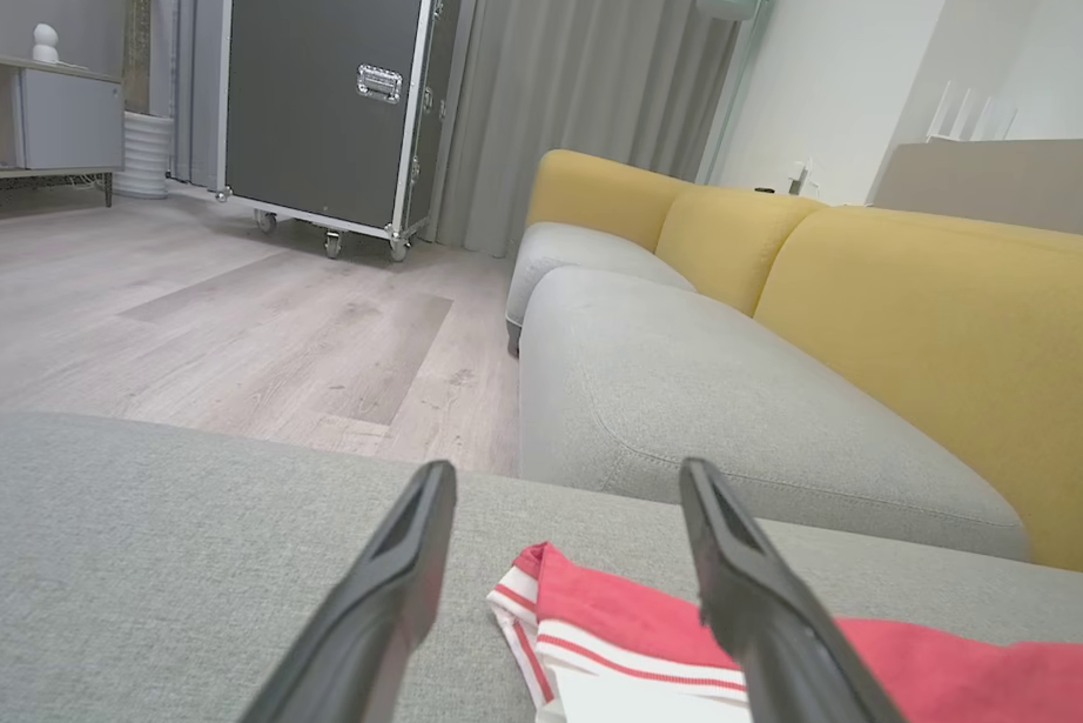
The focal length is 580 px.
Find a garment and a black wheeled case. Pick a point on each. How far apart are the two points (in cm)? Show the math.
Garment: pixel (611, 596), depth ≈ 22.3 cm
Black wheeled case: pixel (329, 91), depth ≈ 207.7 cm
Offset in the image plane ≈ 158.0 cm
Depth offset = 207.7 - 22.3 = 185.4 cm
Total distance = √(offset in the image plane² + depth offset²) = √(158.0² + 185.4²) = 243.6 cm
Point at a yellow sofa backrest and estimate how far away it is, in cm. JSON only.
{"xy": [987, 337], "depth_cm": 81.9}
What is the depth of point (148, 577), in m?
0.222
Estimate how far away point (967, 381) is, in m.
0.835
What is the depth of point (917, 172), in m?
1.501
